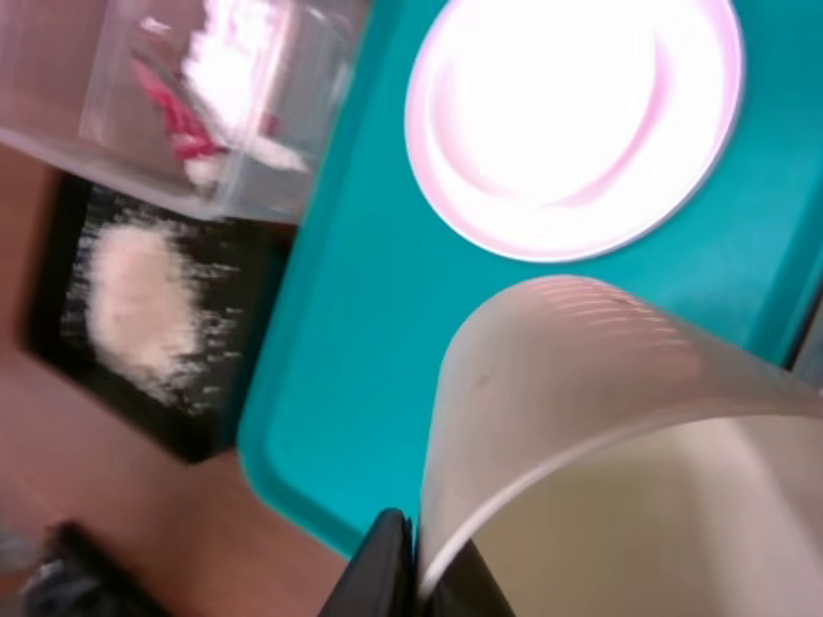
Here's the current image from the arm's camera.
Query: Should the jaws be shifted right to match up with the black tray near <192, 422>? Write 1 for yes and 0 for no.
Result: 0
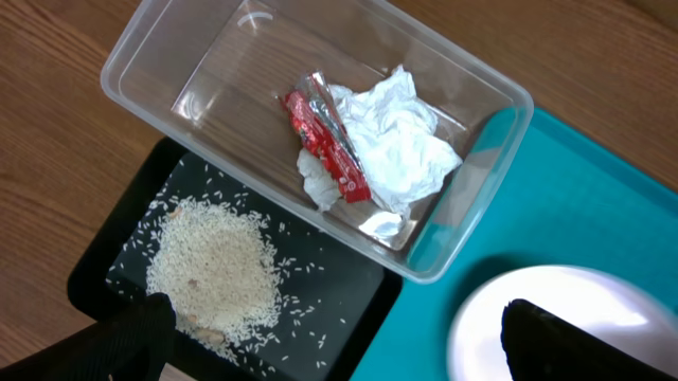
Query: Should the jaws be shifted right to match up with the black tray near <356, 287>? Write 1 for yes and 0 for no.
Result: 1
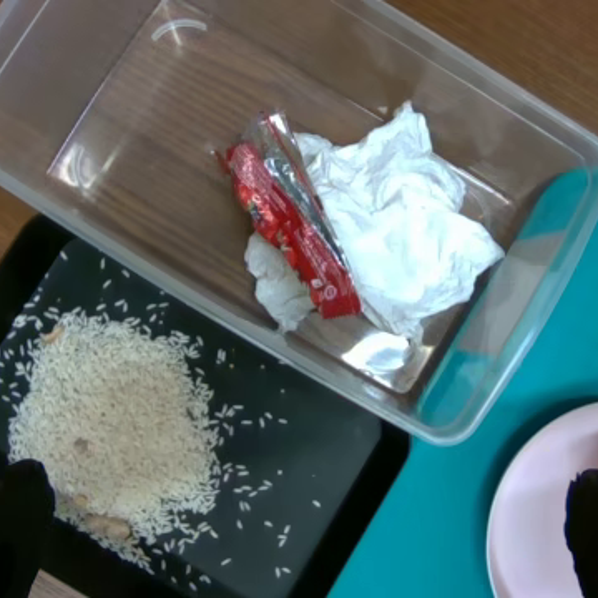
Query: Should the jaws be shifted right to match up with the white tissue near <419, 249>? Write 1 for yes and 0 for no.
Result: 1
